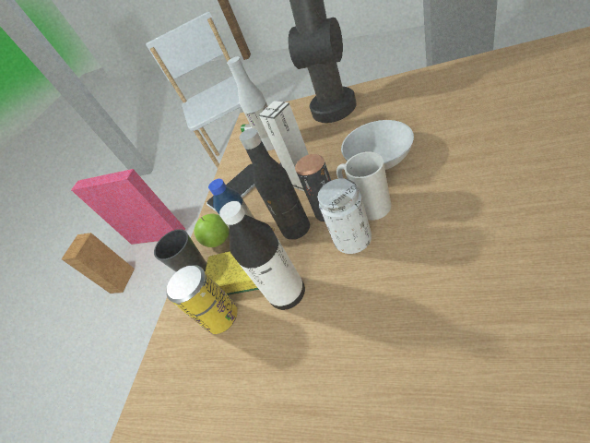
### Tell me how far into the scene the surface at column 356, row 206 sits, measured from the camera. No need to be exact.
The z-distance from the camera to the surface at column 356, row 206 is 21 inches.

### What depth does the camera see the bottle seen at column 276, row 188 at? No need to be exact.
The distance from the camera to the bottle seen at column 276, row 188 is 23 inches.

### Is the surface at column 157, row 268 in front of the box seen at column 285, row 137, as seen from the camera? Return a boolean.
false

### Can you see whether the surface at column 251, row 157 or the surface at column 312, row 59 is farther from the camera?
In this photo, of the surface at column 251, row 157 and the surface at column 312, row 59, the more distant one is the surface at column 312, row 59.

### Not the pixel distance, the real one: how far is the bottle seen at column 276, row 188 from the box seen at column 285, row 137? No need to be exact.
The 3D distance between the bottle seen at column 276, row 188 and the box seen at column 285, row 137 comes to 5 inches.

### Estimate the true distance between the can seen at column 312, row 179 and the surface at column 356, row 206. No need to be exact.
As the crow flies, the can seen at column 312, row 179 to the surface at column 356, row 206 is 4 inches.

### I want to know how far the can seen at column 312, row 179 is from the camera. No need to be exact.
Judging by eye, the can seen at column 312, row 179 is 23 inches from the camera.

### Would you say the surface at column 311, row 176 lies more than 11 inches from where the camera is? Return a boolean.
true

